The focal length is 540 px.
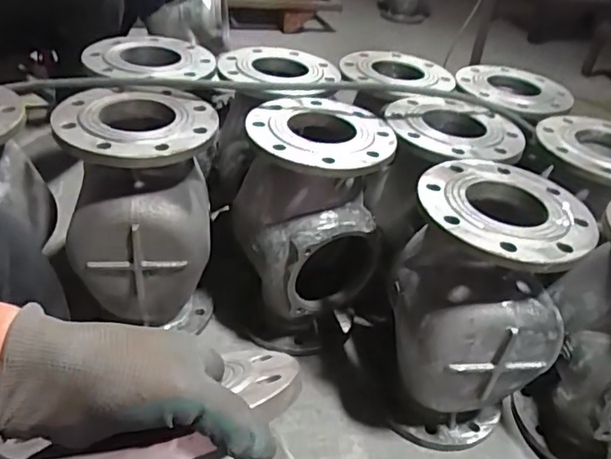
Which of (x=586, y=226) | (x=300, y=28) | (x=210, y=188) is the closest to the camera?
(x=586, y=226)

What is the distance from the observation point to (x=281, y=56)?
1.006 m

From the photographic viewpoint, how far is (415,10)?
2579 mm

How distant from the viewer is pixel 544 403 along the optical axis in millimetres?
857

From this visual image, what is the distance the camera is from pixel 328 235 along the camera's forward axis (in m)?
0.773

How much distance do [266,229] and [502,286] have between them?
0.336 meters

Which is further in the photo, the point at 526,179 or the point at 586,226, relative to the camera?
the point at 526,179

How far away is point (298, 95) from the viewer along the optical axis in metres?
0.850

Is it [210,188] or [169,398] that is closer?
[169,398]

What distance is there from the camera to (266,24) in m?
2.224

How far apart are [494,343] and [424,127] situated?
1.131 feet

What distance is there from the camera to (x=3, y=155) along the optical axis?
73.3 centimetres

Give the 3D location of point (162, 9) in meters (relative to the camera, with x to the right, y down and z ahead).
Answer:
(-0.368, -0.566, 1.394)

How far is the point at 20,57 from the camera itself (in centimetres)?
136.8

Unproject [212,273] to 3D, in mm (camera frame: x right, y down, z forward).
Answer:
(-235, 111, 1367)

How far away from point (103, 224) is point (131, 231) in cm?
3.8

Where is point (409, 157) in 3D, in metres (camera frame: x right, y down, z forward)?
(0.168, -0.115, 0.870)

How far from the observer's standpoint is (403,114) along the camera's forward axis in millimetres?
856

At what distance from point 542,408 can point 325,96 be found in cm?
60.5

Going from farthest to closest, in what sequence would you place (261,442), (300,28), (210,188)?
(300,28), (210,188), (261,442)

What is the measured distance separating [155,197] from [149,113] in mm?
133

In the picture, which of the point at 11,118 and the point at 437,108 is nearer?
the point at 11,118

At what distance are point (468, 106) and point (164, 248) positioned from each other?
53.8cm
